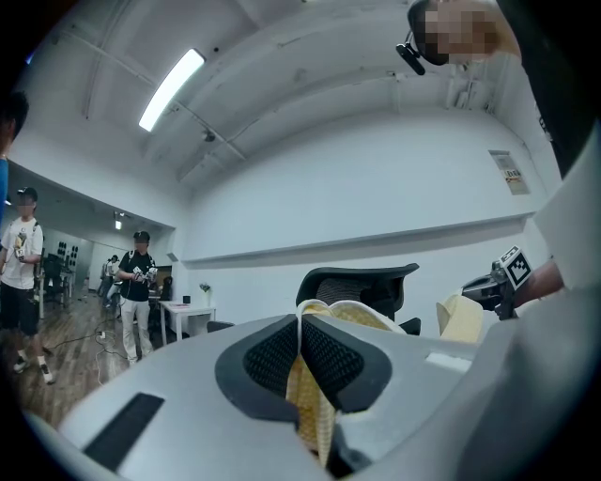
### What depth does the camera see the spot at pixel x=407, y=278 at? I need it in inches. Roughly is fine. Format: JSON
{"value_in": 37}

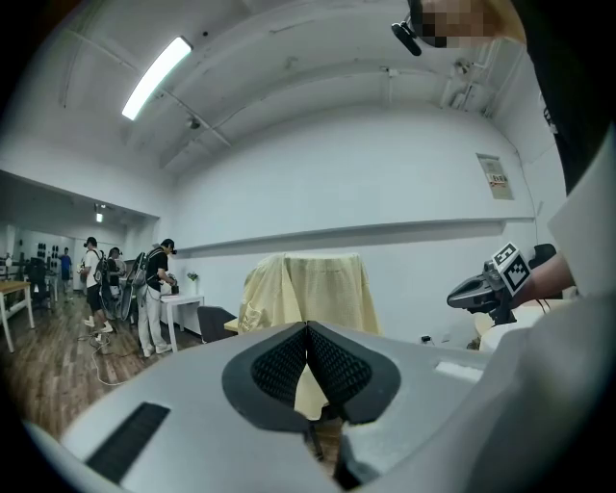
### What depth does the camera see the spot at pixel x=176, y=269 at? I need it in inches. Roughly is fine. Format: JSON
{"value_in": 88}

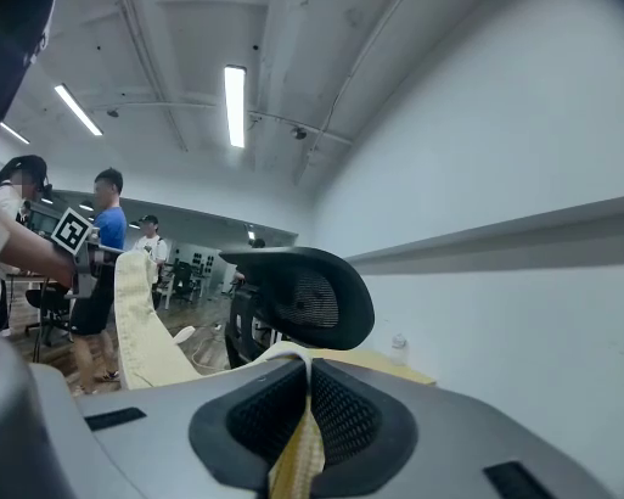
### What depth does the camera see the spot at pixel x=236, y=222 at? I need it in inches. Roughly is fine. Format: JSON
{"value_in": 140}

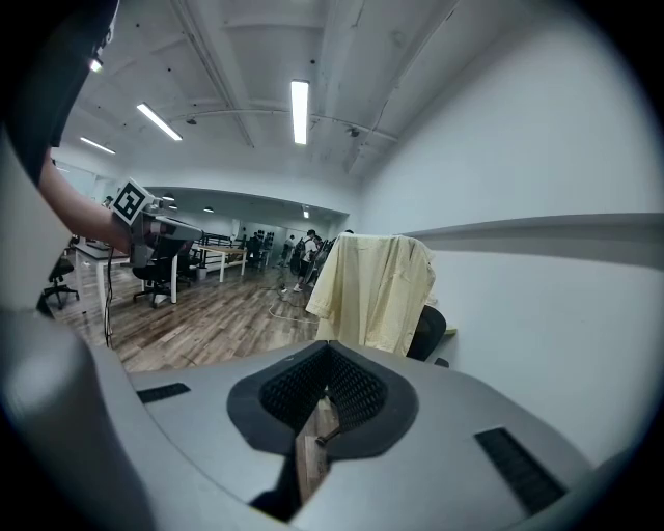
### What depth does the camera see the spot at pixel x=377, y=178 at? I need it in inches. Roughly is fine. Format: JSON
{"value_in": 105}

